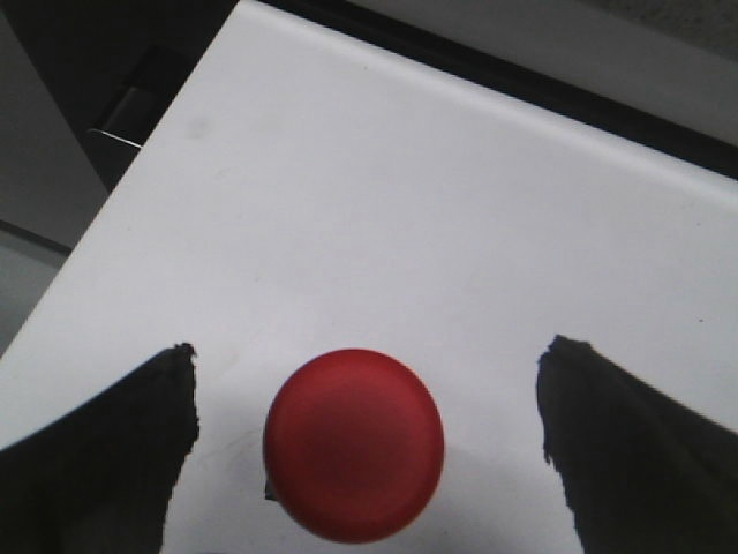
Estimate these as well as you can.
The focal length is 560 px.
Of the point at x=411, y=272 and the point at x=54, y=531, the one with the larger depth is the point at x=411, y=272.
Measured from the camera, the point at x=605, y=106 is 0.258 m away.
Of the point at x=625, y=176 and the point at x=537, y=525, the shallower in depth is the point at x=537, y=525.
The camera is separated from the point at x=467, y=163 by 0.240 m.
The depth of the point at x=418, y=42 is 0.260 m.
The distance separating the point at x=625, y=176 and the point at x=467, y=163 is roughly 0.070 m.
